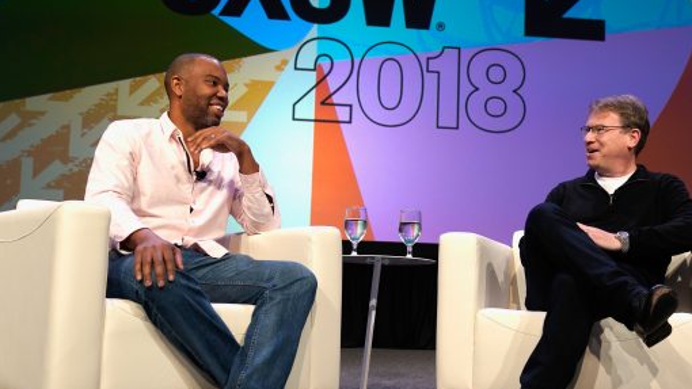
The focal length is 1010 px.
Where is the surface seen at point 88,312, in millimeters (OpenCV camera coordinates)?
(-612, 281, 2418)

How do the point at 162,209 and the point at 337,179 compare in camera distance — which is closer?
the point at 162,209

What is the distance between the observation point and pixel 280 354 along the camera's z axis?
8.20 feet

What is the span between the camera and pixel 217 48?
5.75 m

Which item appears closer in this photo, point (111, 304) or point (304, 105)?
point (111, 304)

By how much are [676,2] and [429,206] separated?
192cm

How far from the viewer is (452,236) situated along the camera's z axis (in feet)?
9.67

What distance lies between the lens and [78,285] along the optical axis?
240 cm

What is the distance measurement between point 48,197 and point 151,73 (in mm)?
896

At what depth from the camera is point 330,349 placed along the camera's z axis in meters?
2.92

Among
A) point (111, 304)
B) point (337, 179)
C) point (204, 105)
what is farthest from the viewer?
point (337, 179)

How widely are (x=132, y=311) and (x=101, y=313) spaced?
0.10m

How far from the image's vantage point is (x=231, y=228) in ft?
18.9

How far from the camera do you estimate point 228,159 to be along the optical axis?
3144 millimetres

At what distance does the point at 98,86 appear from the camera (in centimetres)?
572

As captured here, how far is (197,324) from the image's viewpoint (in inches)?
99.1

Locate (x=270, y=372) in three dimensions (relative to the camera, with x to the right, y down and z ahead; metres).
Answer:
(-0.18, 0.43, 2.47)

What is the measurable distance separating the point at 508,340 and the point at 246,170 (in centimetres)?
93

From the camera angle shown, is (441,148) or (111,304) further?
(441,148)

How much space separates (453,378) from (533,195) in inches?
121

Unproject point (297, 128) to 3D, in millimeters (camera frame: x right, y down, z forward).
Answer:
(-276, -381, 5775)

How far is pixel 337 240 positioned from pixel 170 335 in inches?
25.1

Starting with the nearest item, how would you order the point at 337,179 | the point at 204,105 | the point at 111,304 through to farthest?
the point at 111,304, the point at 204,105, the point at 337,179
